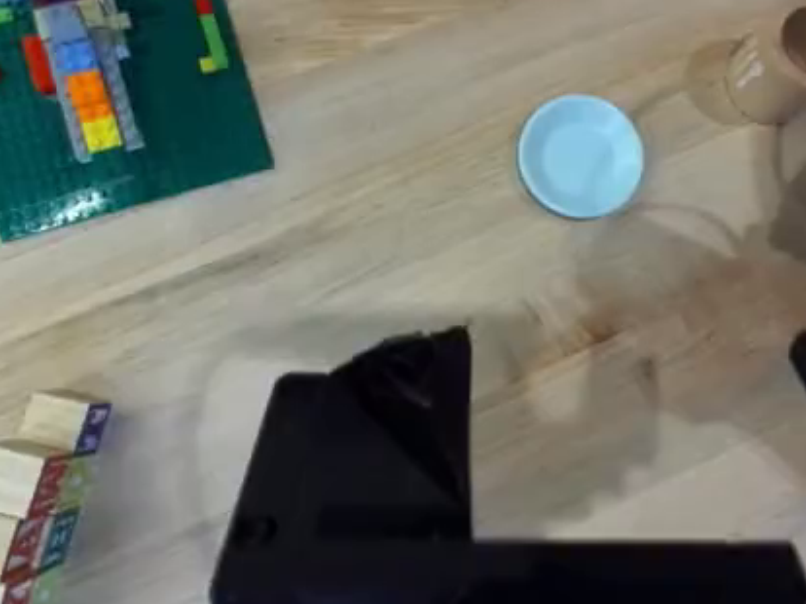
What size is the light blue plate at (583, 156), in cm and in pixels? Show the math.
Physical span ~ 7.9 cm
Edge pixels: (518, 156), (643, 156)
Span in the image = 643 - 518 = 125 px
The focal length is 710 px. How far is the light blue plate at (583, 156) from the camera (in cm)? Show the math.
Distance from the camera = focal length * physical span / span in the image = 710 * 7.9 / 125 = 44.9 cm
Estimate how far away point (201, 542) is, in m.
0.403
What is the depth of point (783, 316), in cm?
45.3
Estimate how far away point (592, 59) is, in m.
0.464
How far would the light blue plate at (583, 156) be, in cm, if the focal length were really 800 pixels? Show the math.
Distance from the camera = focal length * physical span / span in the image = 800 * 7.9 / 125 = 50.6 cm
